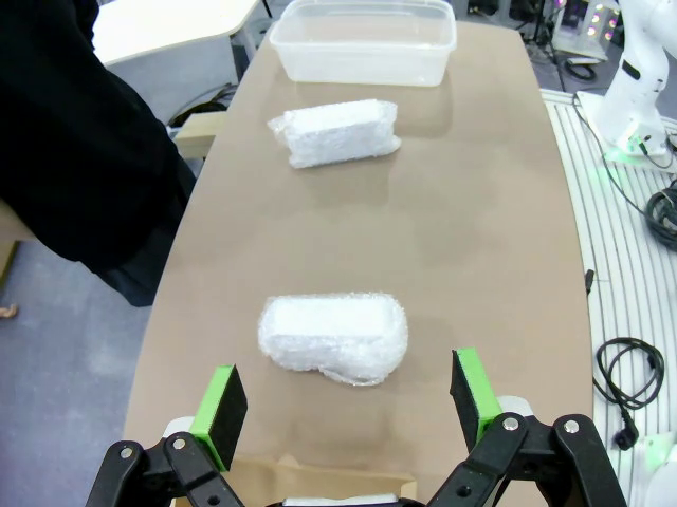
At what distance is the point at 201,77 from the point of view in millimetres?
2139

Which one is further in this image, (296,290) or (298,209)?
(298,209)

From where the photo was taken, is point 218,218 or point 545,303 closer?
point 545,303

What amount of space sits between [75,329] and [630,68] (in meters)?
2.247

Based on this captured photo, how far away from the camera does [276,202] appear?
0.560 meters

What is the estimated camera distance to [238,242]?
0.536m

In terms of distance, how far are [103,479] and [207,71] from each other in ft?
8.416

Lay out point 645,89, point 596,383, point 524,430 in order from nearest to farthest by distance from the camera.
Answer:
point 524,430, point 596,383, point 645,89

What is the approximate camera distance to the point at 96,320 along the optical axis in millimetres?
1535

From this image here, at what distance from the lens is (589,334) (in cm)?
42.9

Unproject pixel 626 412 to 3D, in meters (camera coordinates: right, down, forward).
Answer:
(0.453, 0.245, 0.464)

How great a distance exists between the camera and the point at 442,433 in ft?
1.309

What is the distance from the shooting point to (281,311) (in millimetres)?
397

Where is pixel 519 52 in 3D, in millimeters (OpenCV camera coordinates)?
(385, -456, 698)

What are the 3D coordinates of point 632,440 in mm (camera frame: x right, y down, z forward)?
(452, 285, 434)

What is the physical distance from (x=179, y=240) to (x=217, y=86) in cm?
190.2

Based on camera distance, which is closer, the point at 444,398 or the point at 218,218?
the point at 444,398

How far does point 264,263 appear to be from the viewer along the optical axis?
1.693ft

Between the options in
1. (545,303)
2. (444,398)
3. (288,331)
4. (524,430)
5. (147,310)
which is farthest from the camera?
(147,310)

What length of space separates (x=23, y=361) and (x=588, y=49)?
13.143 feet

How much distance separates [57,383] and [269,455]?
167.3cm

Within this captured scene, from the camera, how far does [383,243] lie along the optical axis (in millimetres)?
515

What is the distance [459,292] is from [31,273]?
2.290m
